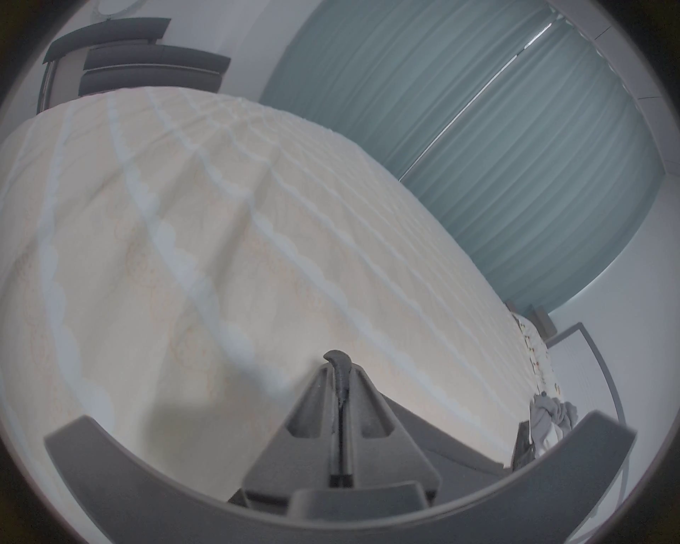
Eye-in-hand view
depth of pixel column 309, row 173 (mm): 268
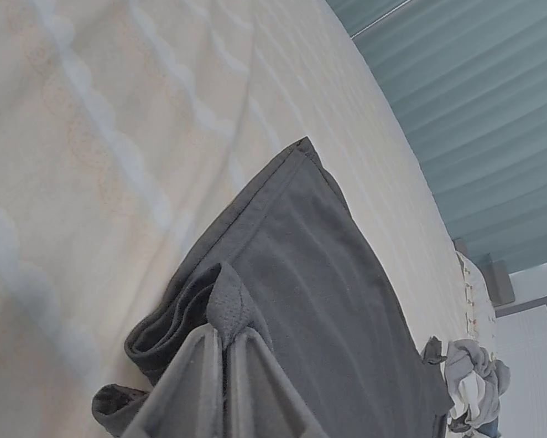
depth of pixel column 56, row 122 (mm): 108
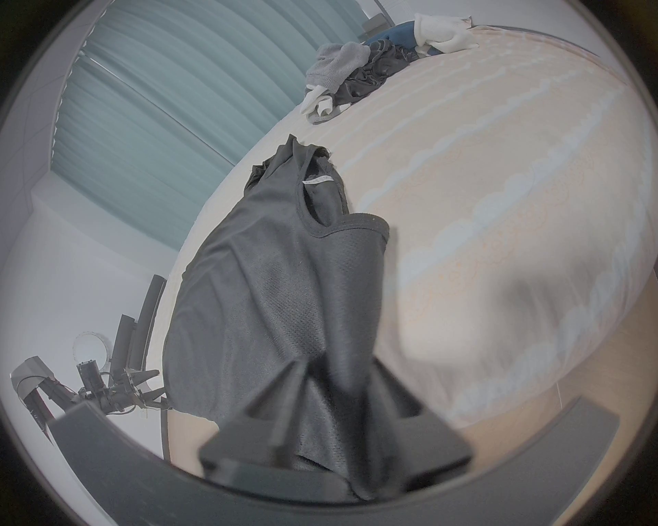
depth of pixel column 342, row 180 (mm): 184
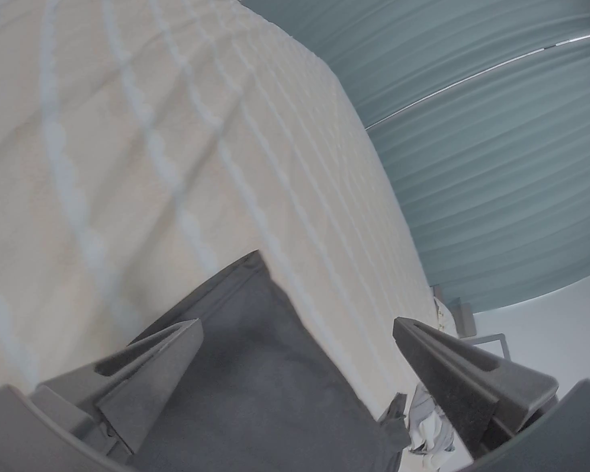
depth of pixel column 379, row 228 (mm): 596
